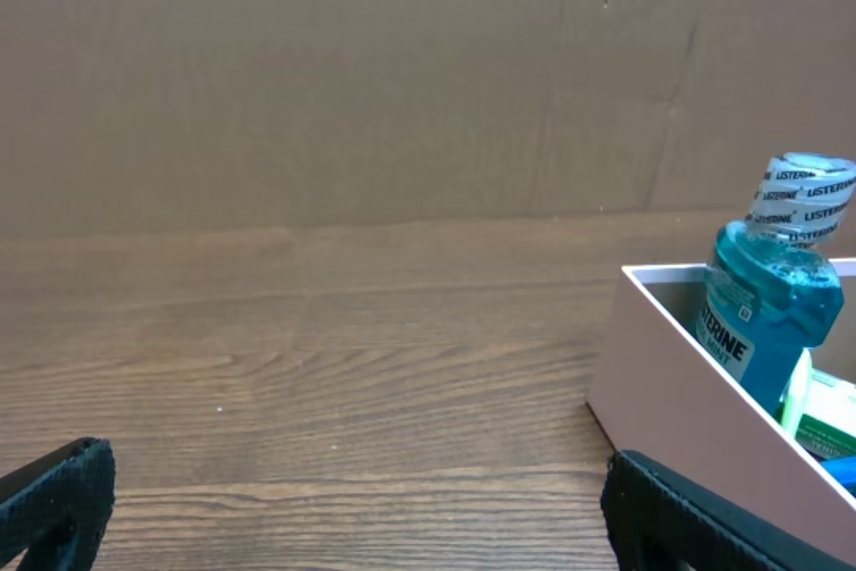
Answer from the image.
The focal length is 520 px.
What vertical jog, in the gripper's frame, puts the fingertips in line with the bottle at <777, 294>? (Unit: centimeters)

down by 2.9 cm

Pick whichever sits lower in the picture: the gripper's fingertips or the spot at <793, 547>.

the spot at <793, 547>

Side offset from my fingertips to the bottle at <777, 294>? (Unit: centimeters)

right by 18.5 cm

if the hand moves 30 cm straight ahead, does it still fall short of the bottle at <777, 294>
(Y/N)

N

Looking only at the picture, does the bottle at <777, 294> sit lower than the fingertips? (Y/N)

N

